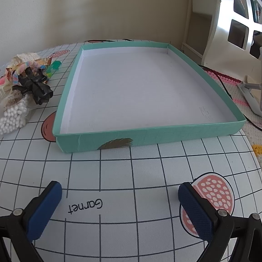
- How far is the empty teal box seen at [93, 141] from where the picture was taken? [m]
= 0.115
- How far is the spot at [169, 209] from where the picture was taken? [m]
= 0.099
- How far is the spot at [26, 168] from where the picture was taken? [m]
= 0.109
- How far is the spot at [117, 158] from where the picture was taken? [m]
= 0.126
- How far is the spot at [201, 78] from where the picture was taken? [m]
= 0.222
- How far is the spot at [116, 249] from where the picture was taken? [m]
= 0.075
